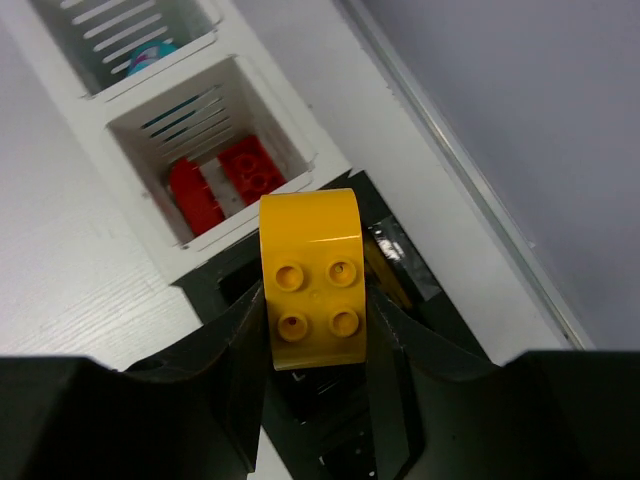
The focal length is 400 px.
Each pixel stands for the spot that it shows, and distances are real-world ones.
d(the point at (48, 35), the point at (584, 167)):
0.343 meters
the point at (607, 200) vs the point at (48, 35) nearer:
The point at (48, 35)
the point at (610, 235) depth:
0.291 meters
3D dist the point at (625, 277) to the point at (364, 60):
0.276 meters
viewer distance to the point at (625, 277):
0.298 meters
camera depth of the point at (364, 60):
0.351 meters
